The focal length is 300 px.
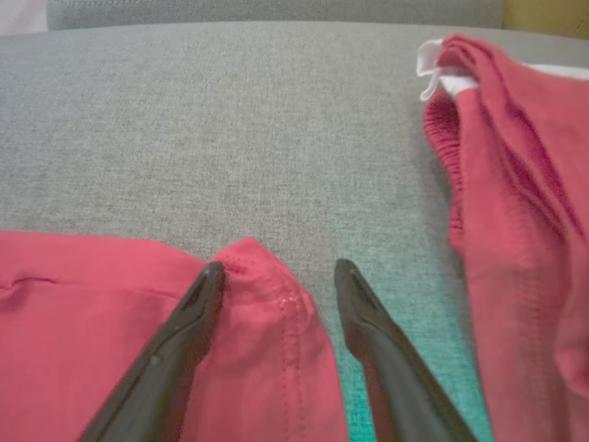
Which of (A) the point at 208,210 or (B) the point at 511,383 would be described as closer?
(B) the point at 511,383

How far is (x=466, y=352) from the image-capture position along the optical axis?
0.314 feet

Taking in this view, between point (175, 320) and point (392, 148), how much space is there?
0.373 ft

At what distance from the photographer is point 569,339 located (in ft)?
0.23

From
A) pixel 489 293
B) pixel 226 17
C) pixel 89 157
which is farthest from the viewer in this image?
pixel 226 17

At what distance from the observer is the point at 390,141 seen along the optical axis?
0.466ft

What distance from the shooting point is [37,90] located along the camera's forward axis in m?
0.15

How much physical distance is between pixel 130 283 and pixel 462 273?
114 mm

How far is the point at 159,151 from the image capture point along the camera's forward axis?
0.13m

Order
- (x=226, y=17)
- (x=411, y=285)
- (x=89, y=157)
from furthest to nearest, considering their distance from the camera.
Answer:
(x=226, y=17) > (x=89, y=157) > (x=411, y=285)

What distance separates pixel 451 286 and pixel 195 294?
87 mm

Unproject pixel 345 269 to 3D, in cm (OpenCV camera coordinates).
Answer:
(1.7, 1.6, 9.9)

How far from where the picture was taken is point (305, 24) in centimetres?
21.3

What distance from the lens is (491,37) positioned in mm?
240

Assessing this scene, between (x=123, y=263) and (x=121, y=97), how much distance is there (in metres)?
0.10

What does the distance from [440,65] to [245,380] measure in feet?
0.44

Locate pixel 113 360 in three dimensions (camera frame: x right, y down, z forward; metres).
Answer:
(-0.053, 0.041, 0.081)

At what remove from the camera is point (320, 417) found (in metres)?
0.08

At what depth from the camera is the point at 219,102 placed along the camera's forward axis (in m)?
0.15

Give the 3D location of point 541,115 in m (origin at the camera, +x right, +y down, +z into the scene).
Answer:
(0.071, -0.030, 0.091)

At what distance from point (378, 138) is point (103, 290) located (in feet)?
0.41

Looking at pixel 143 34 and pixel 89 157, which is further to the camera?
pixel 143 34
